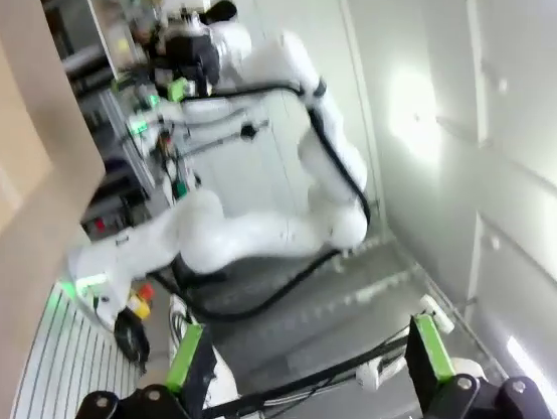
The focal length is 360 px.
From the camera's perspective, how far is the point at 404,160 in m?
2.99

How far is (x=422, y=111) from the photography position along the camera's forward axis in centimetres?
241.5

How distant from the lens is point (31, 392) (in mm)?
466

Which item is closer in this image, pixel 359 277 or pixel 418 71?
pixel 418 71

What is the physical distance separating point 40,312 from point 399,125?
2863 mm

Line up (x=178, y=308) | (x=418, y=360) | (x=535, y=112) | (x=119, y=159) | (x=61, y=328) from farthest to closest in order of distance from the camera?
(x=119, y=159) > (x=535, y=112) > (x=178, y=308) > (x=61, y=328) > (x=418, y=360)

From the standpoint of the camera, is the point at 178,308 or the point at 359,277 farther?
the point at 359,277

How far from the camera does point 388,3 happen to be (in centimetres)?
220.1

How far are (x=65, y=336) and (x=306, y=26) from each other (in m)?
2.88

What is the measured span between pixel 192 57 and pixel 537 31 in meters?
1.51

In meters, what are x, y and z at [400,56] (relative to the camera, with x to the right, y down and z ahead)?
(0.877, -1.102, 2.383)

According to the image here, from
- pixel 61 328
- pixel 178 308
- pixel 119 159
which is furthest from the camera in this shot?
pixel 119 159

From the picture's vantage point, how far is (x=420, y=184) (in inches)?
112.86

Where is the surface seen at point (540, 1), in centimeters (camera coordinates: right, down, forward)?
(108.1, -86.7, 105.3)

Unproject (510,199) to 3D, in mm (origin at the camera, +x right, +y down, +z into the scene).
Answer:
(1333, -59, 1813)

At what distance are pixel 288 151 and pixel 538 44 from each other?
95.03 inches

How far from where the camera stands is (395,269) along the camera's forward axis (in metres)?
3.30

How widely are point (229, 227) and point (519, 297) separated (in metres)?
2.10

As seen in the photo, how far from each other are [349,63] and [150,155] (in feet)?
6.64

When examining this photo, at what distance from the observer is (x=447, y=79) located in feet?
6.49

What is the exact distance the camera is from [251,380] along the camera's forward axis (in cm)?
294.6

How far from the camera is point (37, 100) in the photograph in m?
0.59
